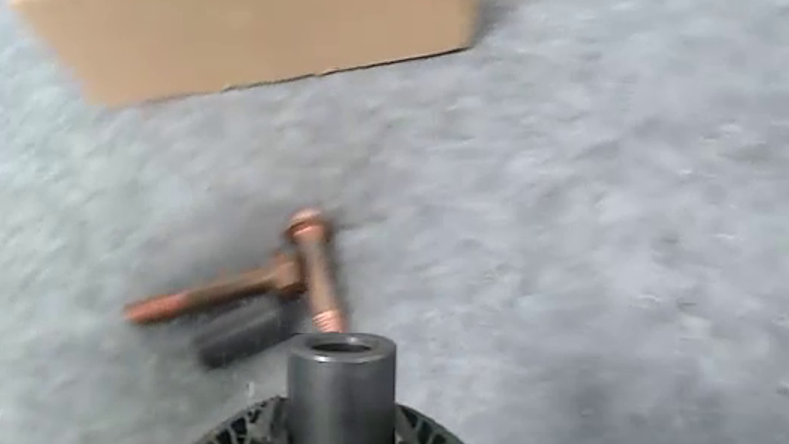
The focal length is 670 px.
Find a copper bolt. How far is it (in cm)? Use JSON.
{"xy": [281, 278], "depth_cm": 25.2}
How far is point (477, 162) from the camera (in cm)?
27.1
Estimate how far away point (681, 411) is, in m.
0.213
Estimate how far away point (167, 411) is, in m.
0.252
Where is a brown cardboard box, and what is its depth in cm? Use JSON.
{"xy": [144, 23], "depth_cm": 28.6}
